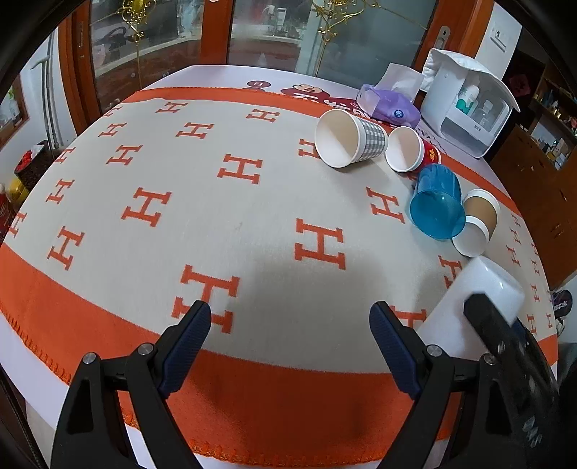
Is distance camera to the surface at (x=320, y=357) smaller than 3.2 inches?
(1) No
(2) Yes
1

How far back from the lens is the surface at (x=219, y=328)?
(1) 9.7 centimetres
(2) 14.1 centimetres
2

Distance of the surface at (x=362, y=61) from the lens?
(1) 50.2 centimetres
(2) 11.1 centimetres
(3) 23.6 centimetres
1

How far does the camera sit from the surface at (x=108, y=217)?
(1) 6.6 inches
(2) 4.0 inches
1

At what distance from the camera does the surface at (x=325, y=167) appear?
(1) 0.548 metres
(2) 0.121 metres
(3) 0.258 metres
3

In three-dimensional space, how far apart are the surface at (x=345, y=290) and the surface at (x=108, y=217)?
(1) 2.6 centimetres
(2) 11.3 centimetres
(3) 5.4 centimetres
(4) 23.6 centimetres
4

